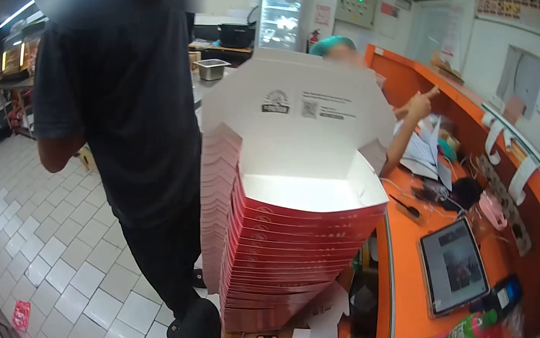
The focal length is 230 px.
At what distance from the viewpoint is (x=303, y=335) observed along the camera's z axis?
0.539 metres

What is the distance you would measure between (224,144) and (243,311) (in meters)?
0.549

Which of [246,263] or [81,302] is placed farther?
[81,302]

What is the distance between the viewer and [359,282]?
1.083 meters

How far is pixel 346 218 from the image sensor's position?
253mm

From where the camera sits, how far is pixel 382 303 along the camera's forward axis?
1.532 ft

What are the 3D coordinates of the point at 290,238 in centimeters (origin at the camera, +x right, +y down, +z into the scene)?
(2.5, 8.1, 26.7)

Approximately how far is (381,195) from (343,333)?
0.937 meters

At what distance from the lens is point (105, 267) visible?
0.993 meters

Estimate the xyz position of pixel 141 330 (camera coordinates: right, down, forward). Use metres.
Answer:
(-0.609, 0.802, 0.811)

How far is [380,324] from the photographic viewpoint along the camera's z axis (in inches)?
16.61

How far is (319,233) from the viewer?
0.266 metres

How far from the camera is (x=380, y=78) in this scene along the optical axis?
1224 mm

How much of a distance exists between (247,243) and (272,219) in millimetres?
55

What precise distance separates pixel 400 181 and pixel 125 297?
54.86 inches

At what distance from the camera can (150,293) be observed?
0.982 m

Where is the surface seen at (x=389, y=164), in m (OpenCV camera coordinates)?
(0.435, -0.017, 0.771)

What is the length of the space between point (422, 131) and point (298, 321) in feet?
3.922

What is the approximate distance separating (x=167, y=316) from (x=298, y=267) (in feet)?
3.286
